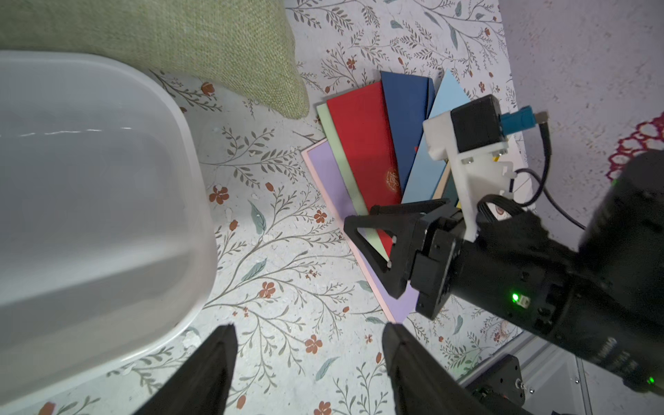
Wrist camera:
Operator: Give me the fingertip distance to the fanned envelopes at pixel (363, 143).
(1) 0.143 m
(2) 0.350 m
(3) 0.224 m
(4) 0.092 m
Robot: (3)
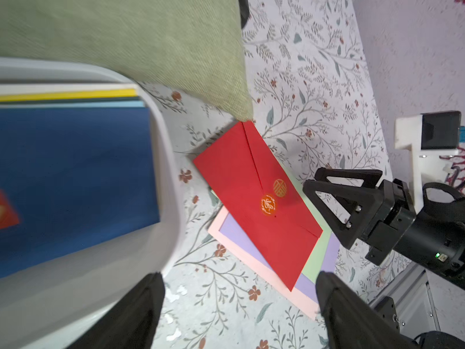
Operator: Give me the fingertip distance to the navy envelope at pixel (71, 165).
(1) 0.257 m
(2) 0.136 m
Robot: (2)
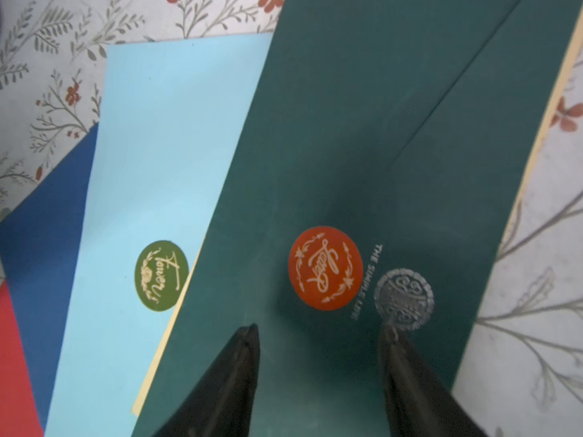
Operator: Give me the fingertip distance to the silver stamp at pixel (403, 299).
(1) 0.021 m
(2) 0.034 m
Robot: (2)
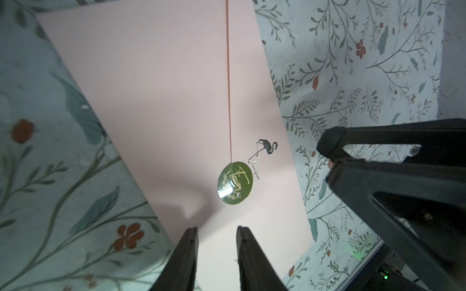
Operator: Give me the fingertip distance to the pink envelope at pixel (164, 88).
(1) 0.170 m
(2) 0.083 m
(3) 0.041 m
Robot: (2)
